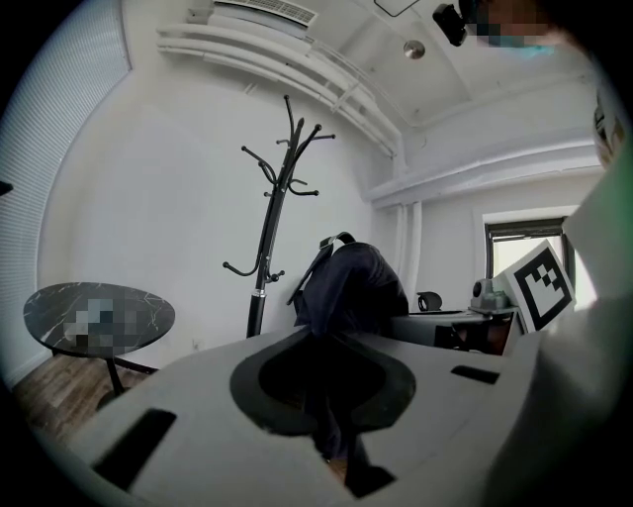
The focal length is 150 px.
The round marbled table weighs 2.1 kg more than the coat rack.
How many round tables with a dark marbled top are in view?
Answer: There is one round table with a dark marbled top.
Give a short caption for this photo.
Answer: Fisheye view of a white-walled room
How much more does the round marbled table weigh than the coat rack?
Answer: The round marbled table weighs 2.1 kg more than the coat rack.
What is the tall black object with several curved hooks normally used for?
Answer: It is normally used for hanging coats, hats and similar items.
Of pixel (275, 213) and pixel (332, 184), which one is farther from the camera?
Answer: Pixel (332, 184)
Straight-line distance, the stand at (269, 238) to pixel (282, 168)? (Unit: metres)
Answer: About 0.265 m
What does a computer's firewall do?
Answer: A firewall monitors network traffic and blocks connections that its rules do not allow.
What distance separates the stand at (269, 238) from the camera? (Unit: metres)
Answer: About 0.485 m
